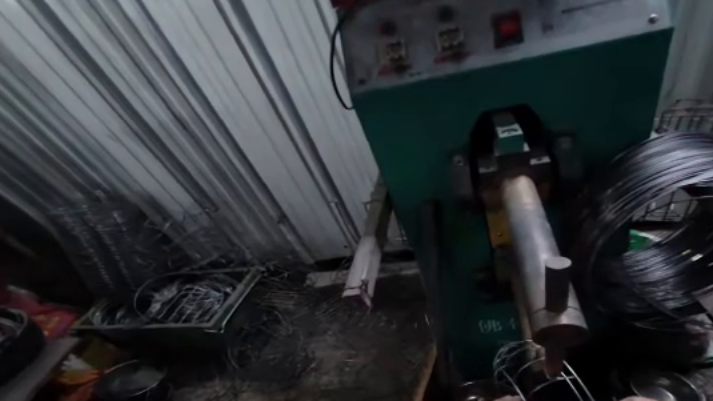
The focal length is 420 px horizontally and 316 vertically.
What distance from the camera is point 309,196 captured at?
1434mm

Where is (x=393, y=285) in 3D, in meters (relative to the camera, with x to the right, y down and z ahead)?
(0.112, 0.338, 1.281)

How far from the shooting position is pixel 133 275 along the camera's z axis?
1534mm

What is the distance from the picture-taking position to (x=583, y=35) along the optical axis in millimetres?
519

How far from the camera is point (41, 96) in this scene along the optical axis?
139.8 centimetres

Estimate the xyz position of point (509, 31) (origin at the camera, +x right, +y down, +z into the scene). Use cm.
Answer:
(17.1, -23.1, 54.7)

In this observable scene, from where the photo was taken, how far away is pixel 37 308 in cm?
171.4

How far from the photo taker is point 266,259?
1.573 m

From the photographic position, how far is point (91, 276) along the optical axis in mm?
1544

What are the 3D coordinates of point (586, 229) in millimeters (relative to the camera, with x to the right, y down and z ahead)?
(283, 42, 509)

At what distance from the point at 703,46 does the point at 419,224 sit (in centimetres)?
92.3

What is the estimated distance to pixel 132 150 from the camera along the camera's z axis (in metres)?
1.472

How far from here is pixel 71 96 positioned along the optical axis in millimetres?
1394
